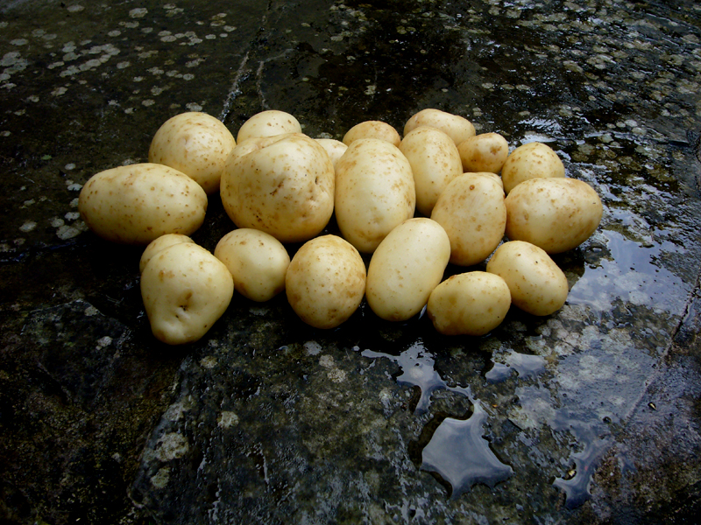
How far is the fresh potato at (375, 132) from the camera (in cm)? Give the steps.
Edge pixels: (343, 137), (400, 139)
Physical span ≈ 4.5 cm
Span in pixels = √((400 − 343)² + (139 − 137)²) = 57 px
Focal length ≈ 850 px
Distance from the camera = focal length × physical span / span in pixels = 850 × 4.5 / 57 = 67.1 cm
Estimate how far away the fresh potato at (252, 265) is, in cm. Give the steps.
Edge pixels: (235, 229), (276, 294)
Physical span ≈ 5.8 cm
Span in pixels = √((276 − 235)² + (294 − 229)²) = 77 px
Distance from the camera = focal length × physical span / span in pixels = 850 × 5.8 / 77 = 64.0 cm
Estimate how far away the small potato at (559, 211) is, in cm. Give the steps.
Edge pixels: (506, 215), (602, 215)
Physical span ≈ 6.7 cm
Span in pixels = 602 − 506 = 96 px
Distance from the camera = focal length × physical span / span in pixels = 850 × 6.7 / 96 = 59.3 cm
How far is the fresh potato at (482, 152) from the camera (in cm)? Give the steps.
Edge pixels: (458, 150), (508, 150)
Physical span ≈ 3.9 cm
Span in pixels = 508 − 458 = 50 px
Distance from the camera = focal length × physical span / span in pixels = 850 × 3.9 / 50 = 66.3 cm
